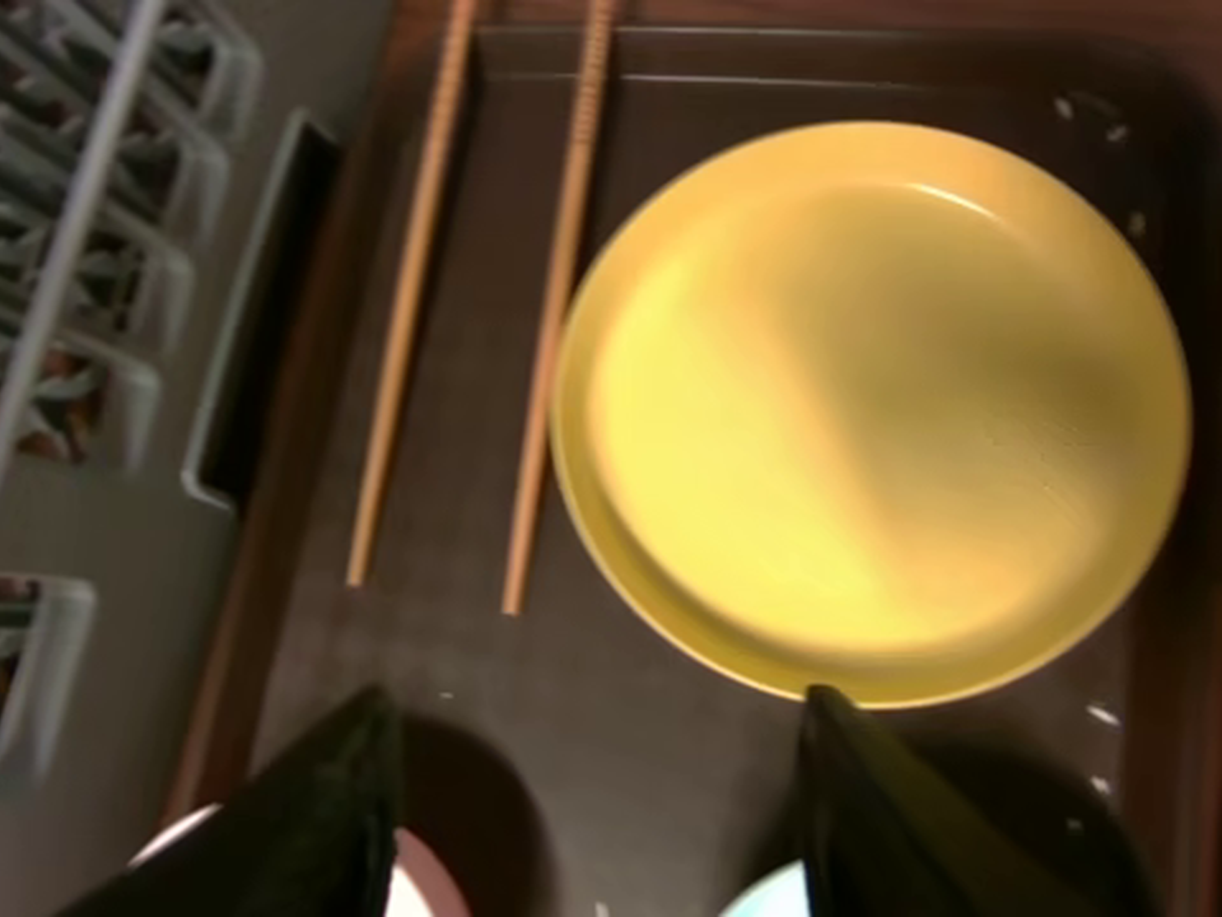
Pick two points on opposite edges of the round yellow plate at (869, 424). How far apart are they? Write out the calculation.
Actual span ≈ 18.6 cm
Edges: (557, 374), (1186, 451)
Apparent span = √((1186 - 557)² + (451 - 374)²) = 634 px
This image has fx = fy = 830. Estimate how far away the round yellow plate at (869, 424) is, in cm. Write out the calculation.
Depth = focal length × actual span / apparent span = 830 × 18.6 / 634 = 24.4 cm
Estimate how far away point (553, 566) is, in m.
0.280
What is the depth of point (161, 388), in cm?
26.9
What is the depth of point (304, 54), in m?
0.307
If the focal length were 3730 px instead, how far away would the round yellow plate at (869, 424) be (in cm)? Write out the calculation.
Depth = focal length × actual span / apparent span = 3730 × 18.6 / 634 = 109.4 cm
